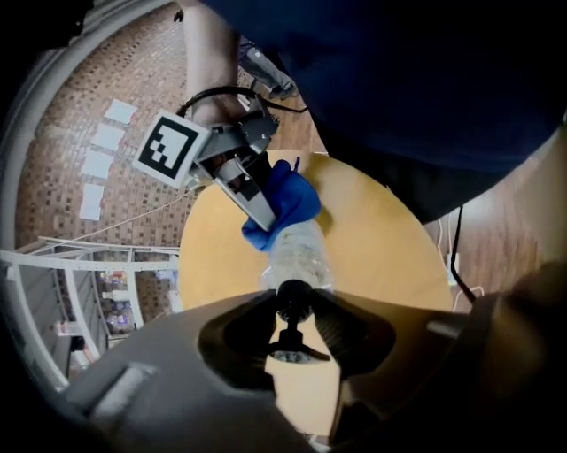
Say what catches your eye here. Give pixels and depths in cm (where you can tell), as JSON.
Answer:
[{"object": "bottle", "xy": [297, 257]}, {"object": "cloth", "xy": [285, 198], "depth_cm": 18.9}]

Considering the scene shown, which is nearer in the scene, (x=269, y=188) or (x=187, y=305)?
(x=269, y=188)

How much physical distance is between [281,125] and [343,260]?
1.716 meters

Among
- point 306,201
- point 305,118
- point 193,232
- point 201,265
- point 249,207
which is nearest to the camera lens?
point 249,207

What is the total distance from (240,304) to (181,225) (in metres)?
1.584

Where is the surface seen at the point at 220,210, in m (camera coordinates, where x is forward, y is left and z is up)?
(0.380, 0.210, 0.045)

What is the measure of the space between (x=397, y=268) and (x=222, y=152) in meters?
0.262

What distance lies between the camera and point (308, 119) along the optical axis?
3.939 feet

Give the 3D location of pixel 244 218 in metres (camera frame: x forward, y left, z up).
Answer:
(0.320, 0.111, 0.015)

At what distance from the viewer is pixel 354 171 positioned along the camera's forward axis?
0.203 meters

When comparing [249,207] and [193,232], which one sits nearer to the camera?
[249,207]

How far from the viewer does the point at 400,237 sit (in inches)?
6.25

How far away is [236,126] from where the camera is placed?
0.116 metres

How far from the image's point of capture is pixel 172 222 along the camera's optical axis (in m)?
1.117

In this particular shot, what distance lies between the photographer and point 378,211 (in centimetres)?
17.9

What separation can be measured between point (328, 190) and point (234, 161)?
157 mm

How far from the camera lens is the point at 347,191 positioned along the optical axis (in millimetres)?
206

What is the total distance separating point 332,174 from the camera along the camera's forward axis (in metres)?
0.222
